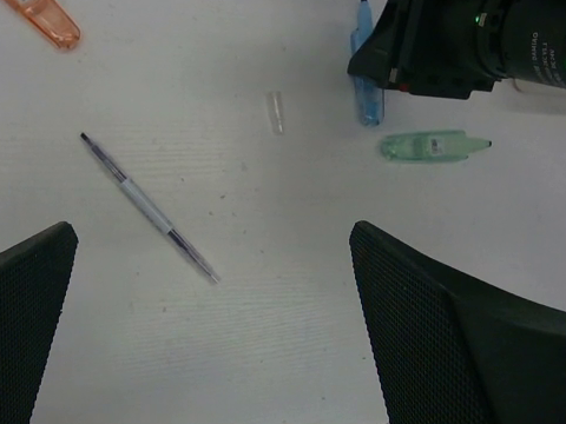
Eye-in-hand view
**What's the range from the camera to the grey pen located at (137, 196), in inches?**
roughly 12.9 inches

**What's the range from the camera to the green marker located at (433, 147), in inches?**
roughly 15.4 inches

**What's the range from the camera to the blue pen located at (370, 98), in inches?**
roughly 15.2 inches

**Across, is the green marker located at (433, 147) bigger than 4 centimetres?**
no

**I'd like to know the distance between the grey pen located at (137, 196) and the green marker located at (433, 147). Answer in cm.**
roughly 25.0 centimetres

